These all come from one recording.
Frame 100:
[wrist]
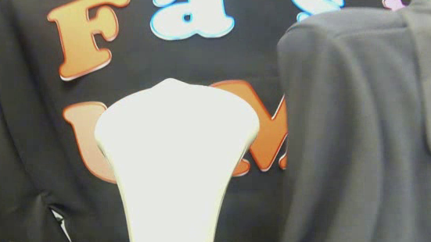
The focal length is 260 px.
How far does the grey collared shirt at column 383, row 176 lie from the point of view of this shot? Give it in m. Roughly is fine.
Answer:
0.15
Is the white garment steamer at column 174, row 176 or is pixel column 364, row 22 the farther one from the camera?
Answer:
pixel column 364, row 22
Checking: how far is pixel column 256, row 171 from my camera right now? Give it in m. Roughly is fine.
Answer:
0.79
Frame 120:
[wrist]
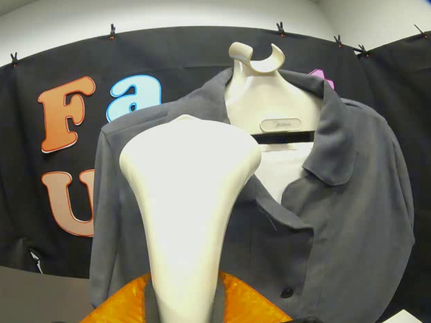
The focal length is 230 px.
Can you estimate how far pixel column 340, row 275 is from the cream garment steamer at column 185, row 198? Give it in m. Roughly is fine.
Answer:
0.25
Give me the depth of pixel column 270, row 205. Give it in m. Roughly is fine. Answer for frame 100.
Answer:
0.81
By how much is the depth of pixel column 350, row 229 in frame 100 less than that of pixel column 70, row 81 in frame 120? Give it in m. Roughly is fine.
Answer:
0.65
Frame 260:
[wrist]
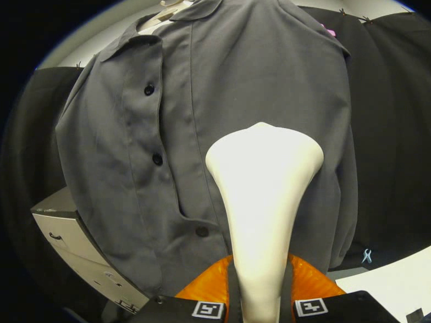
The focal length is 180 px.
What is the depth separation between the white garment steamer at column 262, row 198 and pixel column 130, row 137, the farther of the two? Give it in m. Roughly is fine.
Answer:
0.11
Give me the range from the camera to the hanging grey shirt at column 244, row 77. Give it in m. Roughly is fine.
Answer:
0.18
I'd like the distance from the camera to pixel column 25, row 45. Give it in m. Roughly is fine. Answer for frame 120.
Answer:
0.75
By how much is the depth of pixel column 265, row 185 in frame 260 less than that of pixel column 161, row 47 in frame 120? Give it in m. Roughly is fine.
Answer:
0.74
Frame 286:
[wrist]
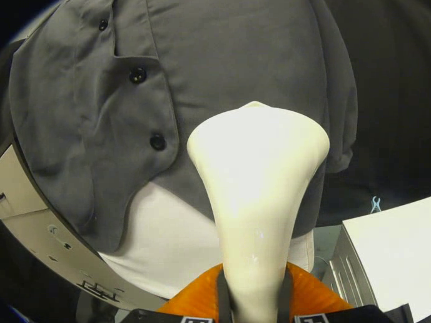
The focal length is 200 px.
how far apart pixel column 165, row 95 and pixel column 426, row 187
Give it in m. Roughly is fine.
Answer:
1.25
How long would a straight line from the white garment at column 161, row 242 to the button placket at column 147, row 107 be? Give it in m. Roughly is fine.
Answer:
0.18
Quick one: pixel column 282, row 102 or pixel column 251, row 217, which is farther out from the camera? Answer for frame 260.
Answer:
pixel column 282, row 102
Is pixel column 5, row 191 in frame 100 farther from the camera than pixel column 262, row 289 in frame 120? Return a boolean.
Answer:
True
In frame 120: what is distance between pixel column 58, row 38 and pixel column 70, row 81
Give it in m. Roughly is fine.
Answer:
0.39
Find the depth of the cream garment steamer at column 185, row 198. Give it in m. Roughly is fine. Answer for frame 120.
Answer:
0.12
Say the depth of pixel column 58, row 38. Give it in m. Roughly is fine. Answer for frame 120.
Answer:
0.80
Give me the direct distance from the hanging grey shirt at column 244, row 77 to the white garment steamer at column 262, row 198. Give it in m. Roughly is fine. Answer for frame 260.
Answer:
0.15
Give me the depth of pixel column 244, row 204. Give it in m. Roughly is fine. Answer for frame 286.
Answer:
0.12
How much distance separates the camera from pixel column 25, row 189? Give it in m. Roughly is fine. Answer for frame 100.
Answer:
0.74
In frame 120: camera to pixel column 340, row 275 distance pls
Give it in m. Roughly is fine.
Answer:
0.22
